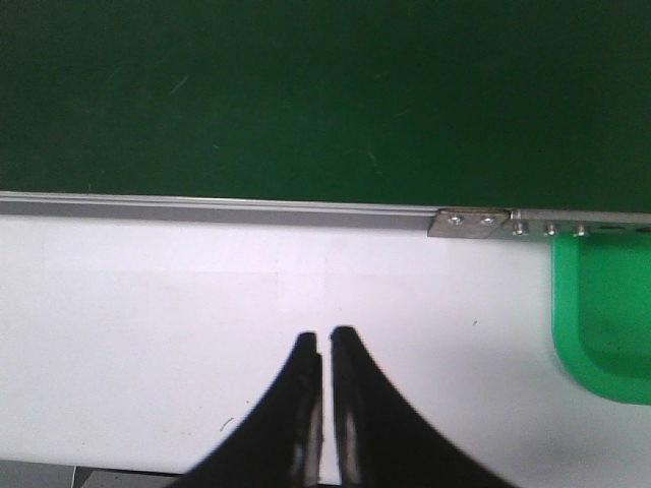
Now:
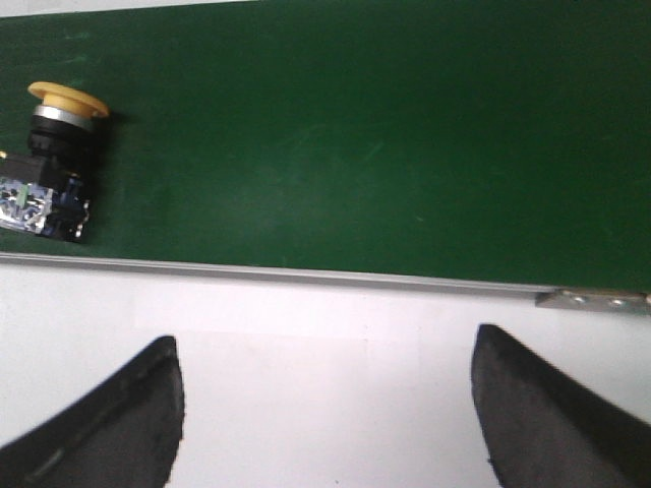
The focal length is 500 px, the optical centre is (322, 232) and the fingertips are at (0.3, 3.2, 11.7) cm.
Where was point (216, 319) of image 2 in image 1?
[129, 259]
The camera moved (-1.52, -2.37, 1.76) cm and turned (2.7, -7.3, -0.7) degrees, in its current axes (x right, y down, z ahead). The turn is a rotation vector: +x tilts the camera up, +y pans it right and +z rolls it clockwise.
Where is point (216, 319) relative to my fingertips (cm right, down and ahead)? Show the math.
In image 1: (129, 259)
Lens distortion: small
Without the rotation = (129, 259) rotated by (-2.7, 7.3, 0.7) degrees = (198, 279)
Shift in y = 279 - 319 = -40 px
Pixels from centre = 279 - 232 = 47 px
Depth = (focal length * move down - pixels from centre * move ahead) / shift = (500 * (-2.37) - 47 * 1.76) / (-40) = (-1185 - 82.72) / (-40) = -1267.72 / (-40) = 31.7 cm
Right of the camera = (x - centre x) * depth / focal length = (216 - 322) * 31.7 / 500 = -6.7 cm
Down from the camera = (y - centre y) * depth / focal length = (319 - 232) * 31.7 / 500 = 5.5 cm
From the fingertips = (right, down, depth) - fingertips = (-6.7, 5.5, 31.7) - (0.3, 3.2, 11.7) = (-7.0, 2.3, 20.0) cm
Between the fingers? no
